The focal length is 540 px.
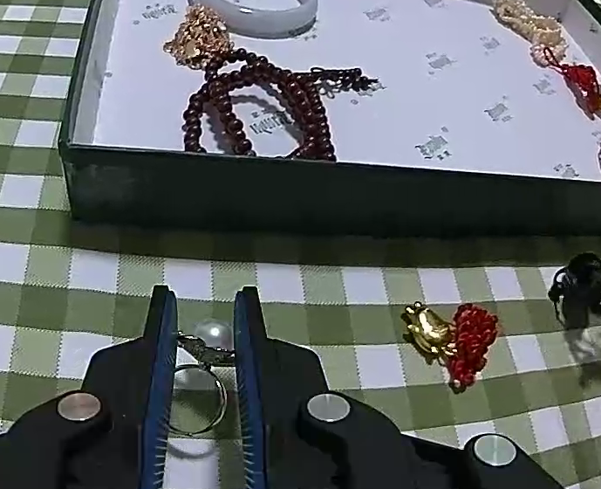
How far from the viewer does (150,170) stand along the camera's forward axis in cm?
14.6

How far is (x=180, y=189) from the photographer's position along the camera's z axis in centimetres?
15.5

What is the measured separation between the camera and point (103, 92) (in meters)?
0.198

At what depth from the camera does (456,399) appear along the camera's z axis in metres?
0.162

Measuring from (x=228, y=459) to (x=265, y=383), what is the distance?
57mm

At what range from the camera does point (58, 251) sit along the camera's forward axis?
15.6 cm

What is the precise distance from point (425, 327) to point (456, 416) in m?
0.031

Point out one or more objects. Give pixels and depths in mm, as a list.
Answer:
- green box lid tray (381, 211): 179 mm
- white pearl (204, 370): 145 mm

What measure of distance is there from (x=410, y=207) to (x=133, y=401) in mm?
121

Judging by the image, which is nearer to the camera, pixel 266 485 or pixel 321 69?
pixel 266 485

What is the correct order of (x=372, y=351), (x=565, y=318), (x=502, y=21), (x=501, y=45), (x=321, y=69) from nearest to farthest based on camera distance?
(x=372, y=351) → (x=565, y=318) → (x=321, y=69) → (x=501, y=45) → (x=502, y=21)

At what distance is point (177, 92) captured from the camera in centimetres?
20.9

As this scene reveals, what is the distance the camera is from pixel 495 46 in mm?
305

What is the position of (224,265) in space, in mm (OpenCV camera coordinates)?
(-24, 7, 169)

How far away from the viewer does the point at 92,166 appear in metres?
0.141

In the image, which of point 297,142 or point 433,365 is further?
point 297,142

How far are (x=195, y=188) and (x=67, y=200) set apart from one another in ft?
0.158

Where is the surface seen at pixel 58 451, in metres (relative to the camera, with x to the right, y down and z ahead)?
(-0.033, 0.031, 0.068)
